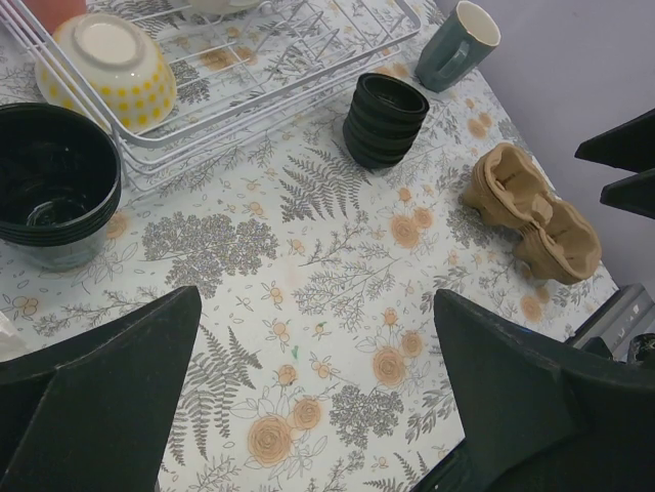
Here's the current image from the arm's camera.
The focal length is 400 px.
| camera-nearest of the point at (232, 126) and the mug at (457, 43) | the point at (232, 126) |
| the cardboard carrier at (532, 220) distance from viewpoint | 52.9 centimeters |
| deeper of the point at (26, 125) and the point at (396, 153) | the point at (396, 153) |
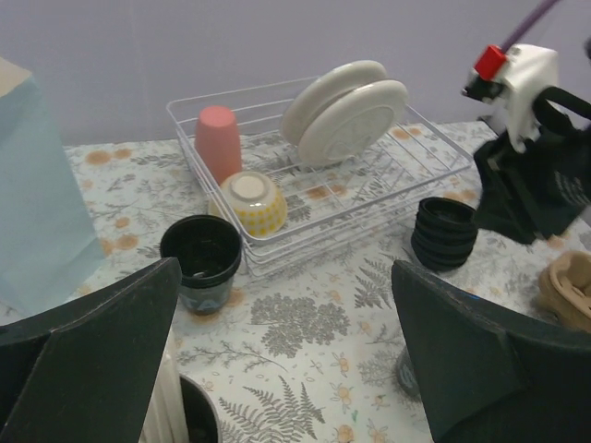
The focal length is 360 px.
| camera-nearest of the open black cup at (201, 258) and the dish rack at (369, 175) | the open black cup |
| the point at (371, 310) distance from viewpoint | 50.1 centimeters |
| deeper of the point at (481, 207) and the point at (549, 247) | the point at (549, 247) |
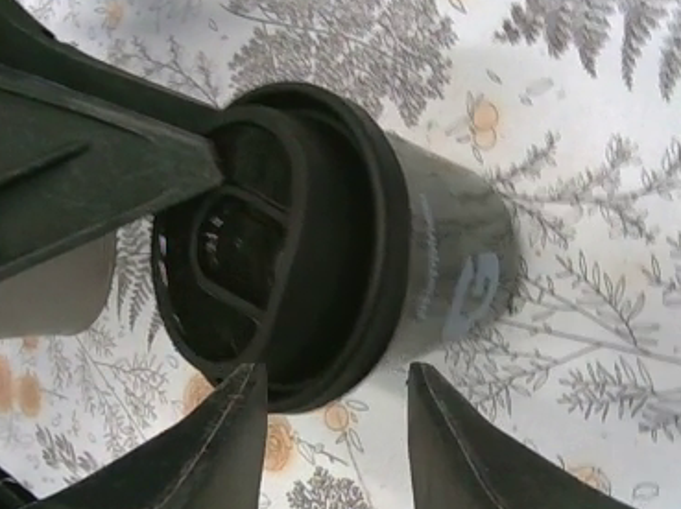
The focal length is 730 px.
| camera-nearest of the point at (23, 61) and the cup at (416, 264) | the cup at (416, 264) |
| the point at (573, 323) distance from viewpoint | 24.1 centimeters |
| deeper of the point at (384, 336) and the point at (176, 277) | the point at (176, 277) |
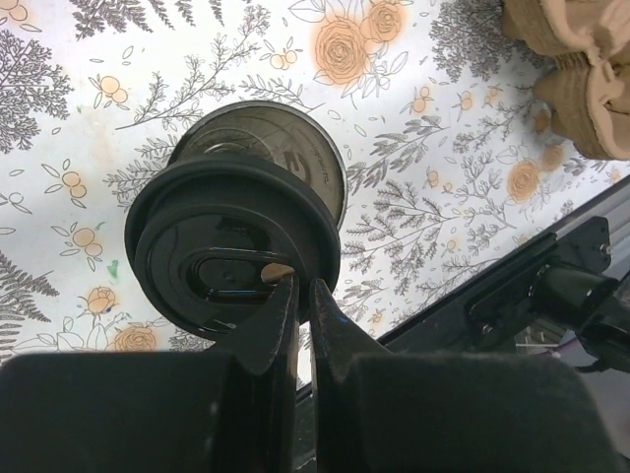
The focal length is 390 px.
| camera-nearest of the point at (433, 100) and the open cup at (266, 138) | the open cup at (266, 138) |
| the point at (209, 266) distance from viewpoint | 15.0 centimeters |
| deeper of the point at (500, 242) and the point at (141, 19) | the point at (500, 242) |
